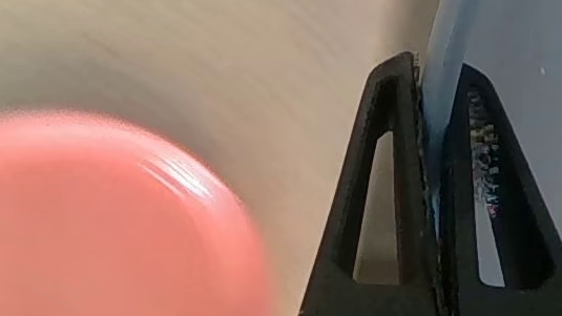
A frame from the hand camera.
How far does the camera sit from the spot at (152,78)? I need it in inches. Round it. -> Approximately 13 inches.
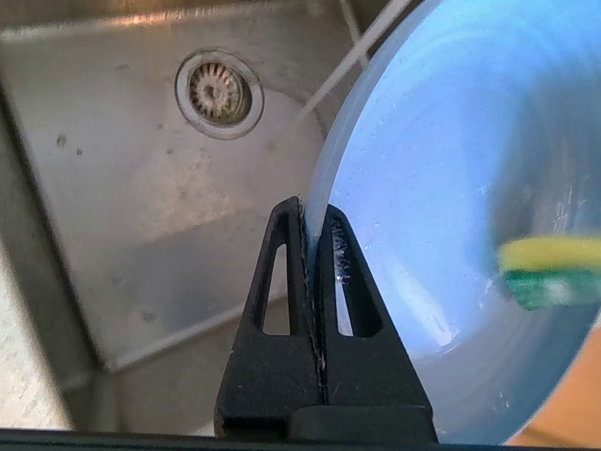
How far does the camera sit from the spot at (153,287)? I need it in inches. Round it. -> Approximately 18 inches.
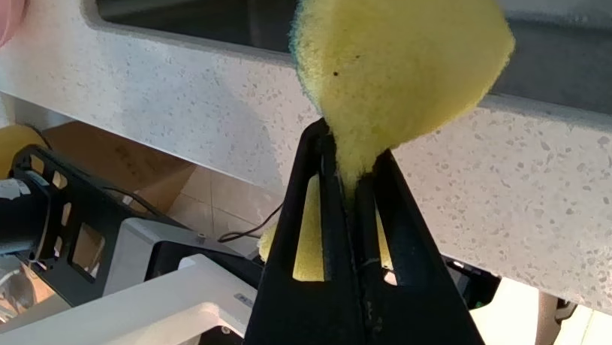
How far does the camera sit from the spot at (586,336)? I need it in inches. Round it. -> Approximately 47 inches.
